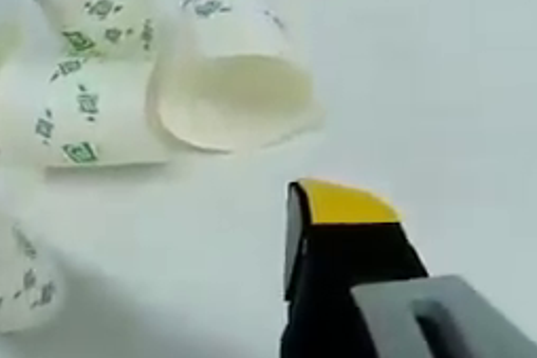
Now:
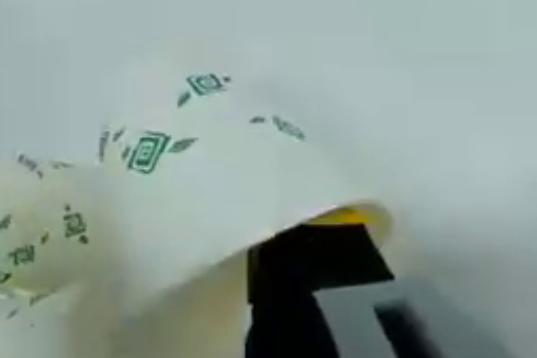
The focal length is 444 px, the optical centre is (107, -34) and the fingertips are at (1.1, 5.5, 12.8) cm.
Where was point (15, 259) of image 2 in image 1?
[107, 35]
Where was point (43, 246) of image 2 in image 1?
[127, 36]
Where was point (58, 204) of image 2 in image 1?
[143, 14]
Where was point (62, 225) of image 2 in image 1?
[142, 29]
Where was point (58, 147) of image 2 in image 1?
out of view
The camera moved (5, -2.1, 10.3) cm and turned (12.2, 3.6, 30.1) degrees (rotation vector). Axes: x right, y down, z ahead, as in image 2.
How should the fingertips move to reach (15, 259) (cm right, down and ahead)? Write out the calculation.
Match in image 1: (107, 35)
Lens distortion: too large to triangulate
Depth by eye ≈ 13.8 cm
Right of the camera ≈ -3.5 cm
Down from the camera ≈ 11.0 cm
Offset = (right, down, depth) - fingertips = (-3.5, 11.0, 13.8) - (1.1, 5.5, 12.8) = (-4.6, 5.5, 1.0) cm
Would closing now pinch that exact spot? no
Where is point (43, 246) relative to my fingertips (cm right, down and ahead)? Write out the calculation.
Match in image 1: (127, 36)
Lens distortion: too large to triangulate
Depth by eye ≈ 14.1 cm
Right of the camera ≈ -2.4 cm
Down from the camera ≈ 10.5 cm
Offset = (right, down, depth) - fingertips = (-2.4, 10.5, 14.1) - (1.1, 5.5, 12.8) = (-3.5, 5.0, 1.3) cm
Would closing now pinch that exact spot? no
